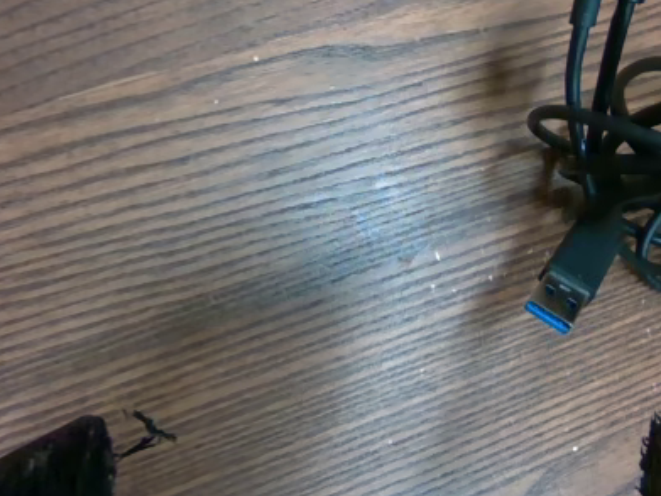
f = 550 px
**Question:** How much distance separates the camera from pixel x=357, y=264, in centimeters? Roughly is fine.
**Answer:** 18 centimeters

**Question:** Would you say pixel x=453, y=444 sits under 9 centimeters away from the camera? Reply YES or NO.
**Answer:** NO

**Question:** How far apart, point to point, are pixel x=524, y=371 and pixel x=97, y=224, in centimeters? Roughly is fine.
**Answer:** 15 centimeters

